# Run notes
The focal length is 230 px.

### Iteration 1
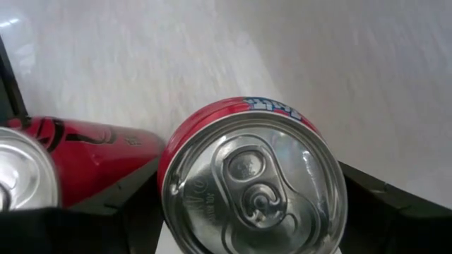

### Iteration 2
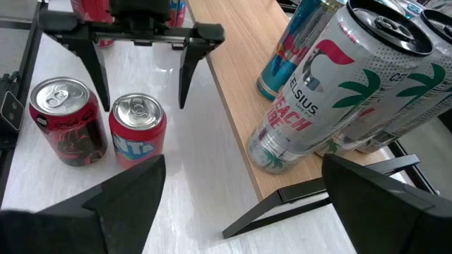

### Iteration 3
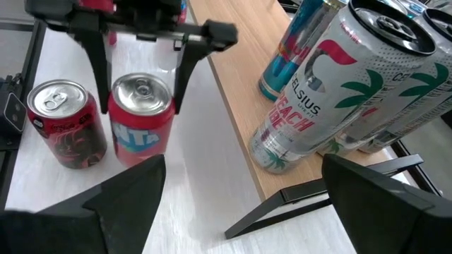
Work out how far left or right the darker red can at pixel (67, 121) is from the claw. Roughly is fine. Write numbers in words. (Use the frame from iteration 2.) Left seven inches
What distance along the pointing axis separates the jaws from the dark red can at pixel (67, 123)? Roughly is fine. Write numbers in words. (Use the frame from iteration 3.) Five inches
